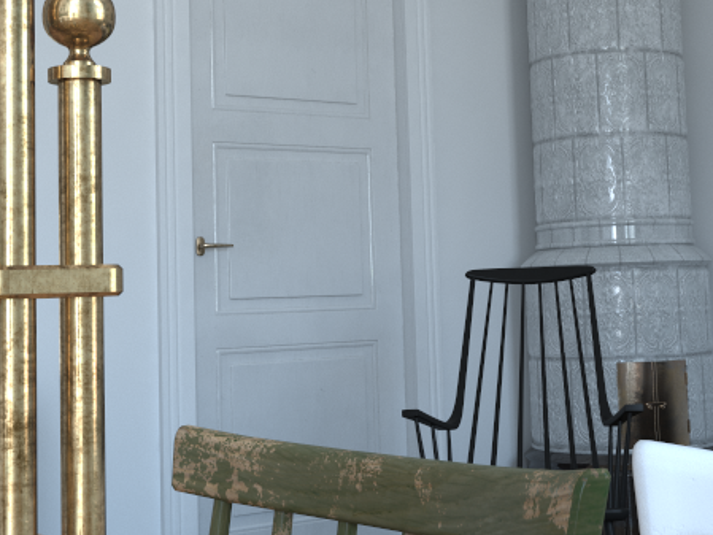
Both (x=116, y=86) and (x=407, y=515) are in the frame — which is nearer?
(x=407, y=515)

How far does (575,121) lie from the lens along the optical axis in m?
5.20

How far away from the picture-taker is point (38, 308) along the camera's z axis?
4.47 metres

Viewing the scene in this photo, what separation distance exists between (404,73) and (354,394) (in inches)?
48.1

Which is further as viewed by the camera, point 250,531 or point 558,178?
point 558,178

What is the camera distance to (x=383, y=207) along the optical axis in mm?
5299

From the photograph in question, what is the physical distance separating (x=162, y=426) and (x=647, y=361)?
5.71 ft

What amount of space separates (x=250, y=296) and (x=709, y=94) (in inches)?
78.3

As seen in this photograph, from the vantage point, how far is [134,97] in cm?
467

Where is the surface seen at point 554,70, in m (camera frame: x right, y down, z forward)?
(0.76, -0.75, 5.26)

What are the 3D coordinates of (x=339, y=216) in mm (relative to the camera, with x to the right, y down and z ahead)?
(-64, -190, 5184)

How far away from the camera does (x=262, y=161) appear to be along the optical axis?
501 cm

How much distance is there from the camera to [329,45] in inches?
204

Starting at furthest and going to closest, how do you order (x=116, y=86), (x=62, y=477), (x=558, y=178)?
(x=558, y=178)
(x=116, y=86)
(x=62, y=477)

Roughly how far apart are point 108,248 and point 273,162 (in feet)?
2.41

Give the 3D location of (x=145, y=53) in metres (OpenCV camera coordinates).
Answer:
(-0.71, -0.72, 4.70)

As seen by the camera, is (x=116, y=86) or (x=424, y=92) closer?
(x=116, y=86)

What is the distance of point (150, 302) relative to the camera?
4.68 metres

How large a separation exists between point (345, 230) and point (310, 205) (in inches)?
7.0

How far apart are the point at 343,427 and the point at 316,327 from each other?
38 cm

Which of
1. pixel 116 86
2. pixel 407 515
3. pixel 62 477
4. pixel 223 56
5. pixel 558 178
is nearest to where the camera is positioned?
pixel 62 477

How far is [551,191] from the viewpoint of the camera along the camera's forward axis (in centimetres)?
528

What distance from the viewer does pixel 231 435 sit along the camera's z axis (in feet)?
3.65
